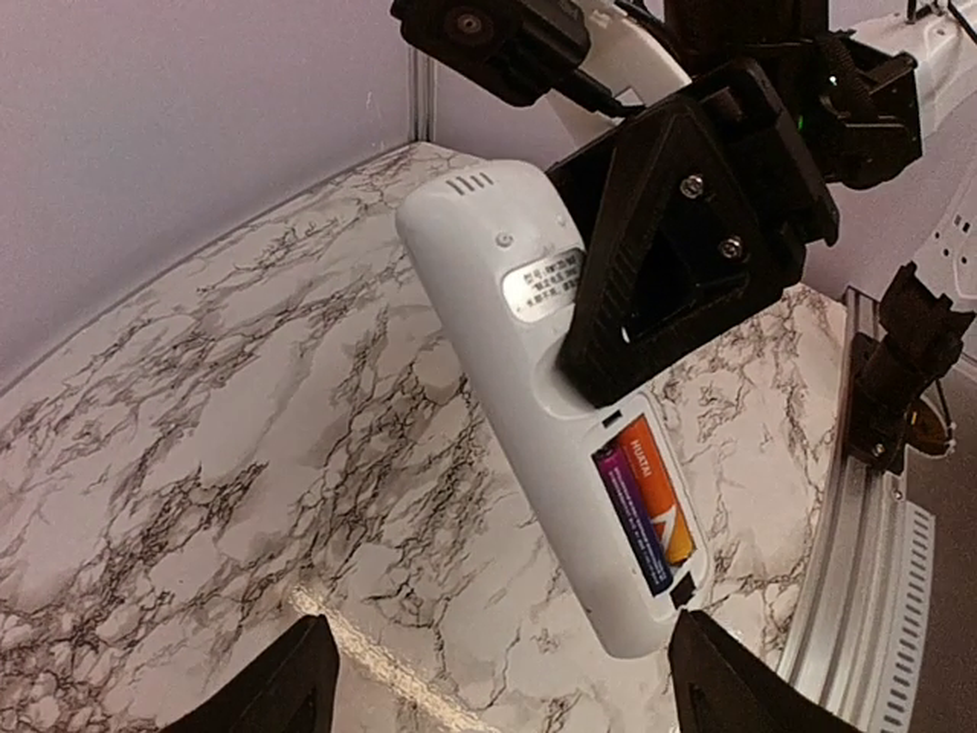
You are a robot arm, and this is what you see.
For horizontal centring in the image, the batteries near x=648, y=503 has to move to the left.
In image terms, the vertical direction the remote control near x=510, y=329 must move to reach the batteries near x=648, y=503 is down.
